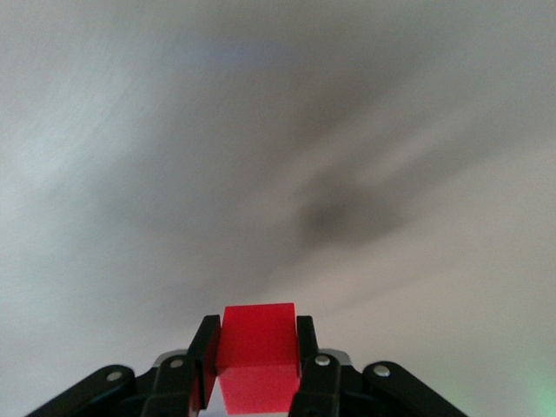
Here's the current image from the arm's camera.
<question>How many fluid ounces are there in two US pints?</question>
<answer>There are 32 US fluid ounces in two US pints.</answer>
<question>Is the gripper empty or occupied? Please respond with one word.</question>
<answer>Occupied</answer>
<question>Along the viewing direction, how far away is the red cube located at (257, 354)? Answer in a sentence.</question>
<answer>It's roughly 5.4 inches from the lens.</answer>
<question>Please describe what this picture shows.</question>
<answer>A black two-fingered gripper holds a red block in front of a smooth, greyish metallic-looking surface with soft reflections and a dark smudge-like shadow.</answer>
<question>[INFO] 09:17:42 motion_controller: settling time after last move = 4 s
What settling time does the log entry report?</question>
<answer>The log entry reports a settling time of 4 s.</answer>
<question>Need the farther of the spot at pixel (455, 21) and the spot at pixel (25, 109) from the camera. Tell me briefly.</question>
<answer>The spot at pixel (25, 109), I'd say.</answer>
